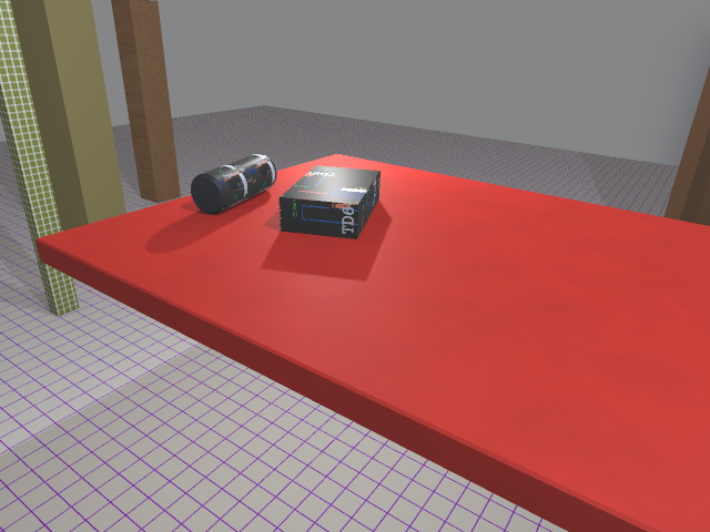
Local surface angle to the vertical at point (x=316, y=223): 0 degrees
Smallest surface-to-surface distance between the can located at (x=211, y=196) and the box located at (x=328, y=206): 6 centimeters
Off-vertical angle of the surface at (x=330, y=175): 90 degrees
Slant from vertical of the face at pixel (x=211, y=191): 0 degrees
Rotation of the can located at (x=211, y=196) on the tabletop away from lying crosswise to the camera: 68 degrees
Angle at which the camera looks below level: 25 degrees
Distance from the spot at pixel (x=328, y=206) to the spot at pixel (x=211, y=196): 16 centimeters
